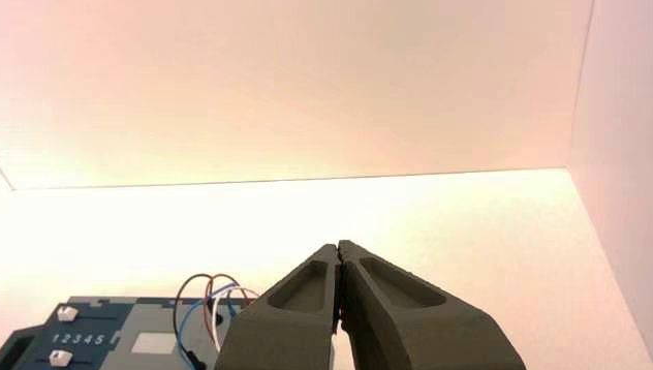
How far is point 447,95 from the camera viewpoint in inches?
26.45

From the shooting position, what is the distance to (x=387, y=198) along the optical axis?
0.73 metres

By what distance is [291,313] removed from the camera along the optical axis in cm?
8.6

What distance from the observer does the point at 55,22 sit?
688 millimetres

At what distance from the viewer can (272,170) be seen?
0.81 meters

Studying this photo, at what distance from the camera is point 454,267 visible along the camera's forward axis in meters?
0.59

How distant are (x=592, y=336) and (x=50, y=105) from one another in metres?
0.92

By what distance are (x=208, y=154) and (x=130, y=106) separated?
158 millimetres

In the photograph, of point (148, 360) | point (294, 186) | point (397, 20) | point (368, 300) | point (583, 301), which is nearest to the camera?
point (368, 300)

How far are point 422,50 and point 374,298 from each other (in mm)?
596

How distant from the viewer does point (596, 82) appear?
58.0cm

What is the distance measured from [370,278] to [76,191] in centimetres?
97.4

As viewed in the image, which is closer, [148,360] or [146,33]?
[148,360]

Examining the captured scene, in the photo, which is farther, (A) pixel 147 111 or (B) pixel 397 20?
(A) pixel 147 111

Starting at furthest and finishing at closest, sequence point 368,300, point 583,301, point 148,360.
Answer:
1. point 583,301
2. point 148,360
3. point 368,300

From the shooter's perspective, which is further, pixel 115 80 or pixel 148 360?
pixel 115 80

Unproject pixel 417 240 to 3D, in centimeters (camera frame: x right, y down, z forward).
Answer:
(13.2, 8.0, 64.3)

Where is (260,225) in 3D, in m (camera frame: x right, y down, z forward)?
(-0.108, 0.067, 0.725)

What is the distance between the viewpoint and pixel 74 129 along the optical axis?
82.1 centimetres

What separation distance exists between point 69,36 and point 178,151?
257mm

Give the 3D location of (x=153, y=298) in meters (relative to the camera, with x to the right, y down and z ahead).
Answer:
(-0.207, 0.136, 0.521)

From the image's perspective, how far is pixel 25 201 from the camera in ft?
3.02

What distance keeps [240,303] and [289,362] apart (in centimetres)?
44.9
